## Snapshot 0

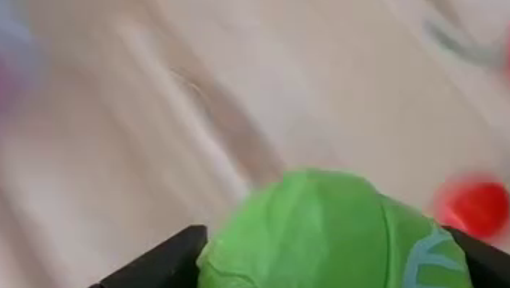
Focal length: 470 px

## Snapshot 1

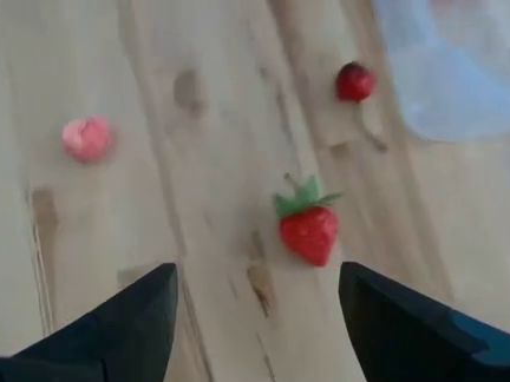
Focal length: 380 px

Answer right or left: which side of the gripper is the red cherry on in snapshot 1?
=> right
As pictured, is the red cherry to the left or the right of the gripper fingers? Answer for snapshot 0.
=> right
